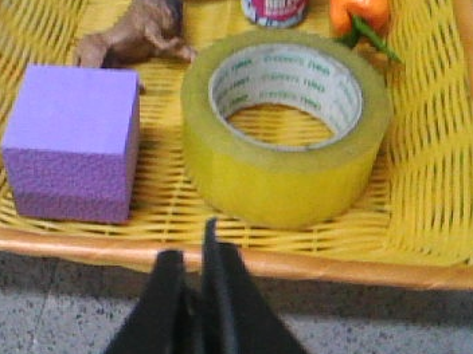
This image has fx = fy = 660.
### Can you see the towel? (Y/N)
N

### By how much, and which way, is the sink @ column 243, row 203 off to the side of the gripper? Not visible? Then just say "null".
null

